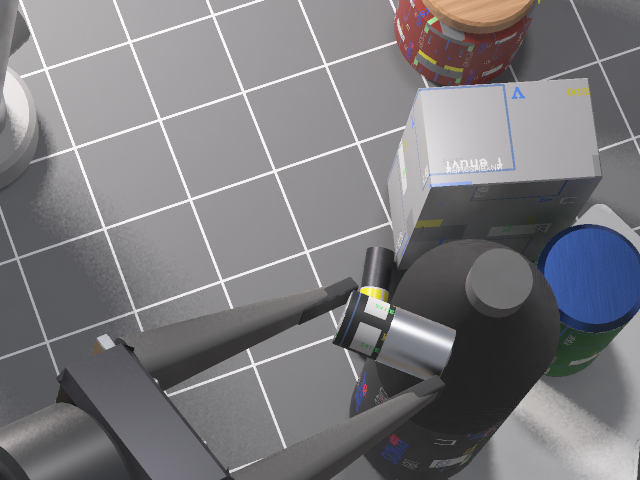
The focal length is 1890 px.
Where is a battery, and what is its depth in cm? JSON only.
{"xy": [394, 336], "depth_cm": 83.5}
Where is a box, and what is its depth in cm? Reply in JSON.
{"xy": [493, 165], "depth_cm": 107.2}
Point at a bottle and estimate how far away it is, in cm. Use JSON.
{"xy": [480, 362], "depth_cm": 93.7}
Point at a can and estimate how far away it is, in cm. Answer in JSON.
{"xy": [589, 291], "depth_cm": 109.9}
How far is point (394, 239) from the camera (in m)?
1.223
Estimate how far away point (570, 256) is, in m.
1.104
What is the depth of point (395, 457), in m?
1.128
